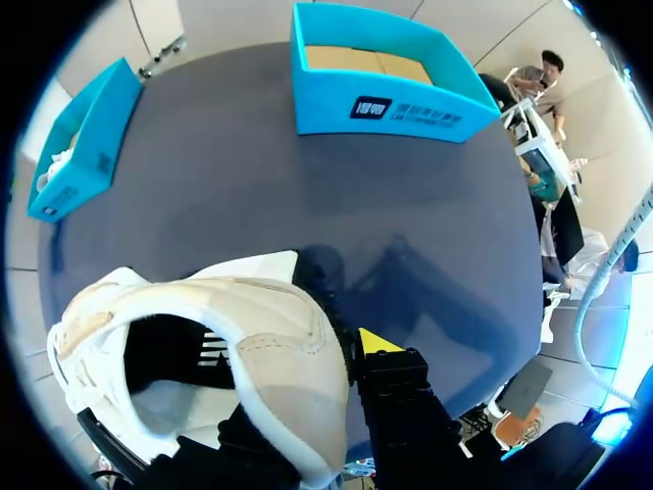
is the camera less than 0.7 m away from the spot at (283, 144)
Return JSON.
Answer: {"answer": true}
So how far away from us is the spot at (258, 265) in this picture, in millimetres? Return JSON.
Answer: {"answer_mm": 115}
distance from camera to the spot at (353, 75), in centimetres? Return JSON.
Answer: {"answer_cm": 19.5}
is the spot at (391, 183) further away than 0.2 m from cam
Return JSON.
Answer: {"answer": true}
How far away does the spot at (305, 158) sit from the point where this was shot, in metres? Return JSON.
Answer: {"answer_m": 0.315}
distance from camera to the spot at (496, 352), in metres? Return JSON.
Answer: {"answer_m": 0.381}
